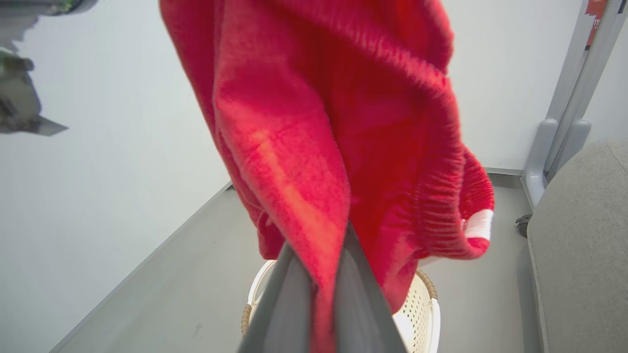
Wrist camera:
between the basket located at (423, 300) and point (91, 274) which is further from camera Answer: point (91, 274)
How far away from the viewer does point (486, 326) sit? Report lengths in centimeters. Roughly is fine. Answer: 45 centimeters
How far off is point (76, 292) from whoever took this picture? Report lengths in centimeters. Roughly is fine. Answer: 52 centimeters
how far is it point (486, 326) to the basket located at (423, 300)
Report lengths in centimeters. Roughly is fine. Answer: 18 centimeters
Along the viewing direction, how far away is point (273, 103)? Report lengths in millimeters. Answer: 79 millimeters
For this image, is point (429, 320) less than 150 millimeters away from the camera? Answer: no
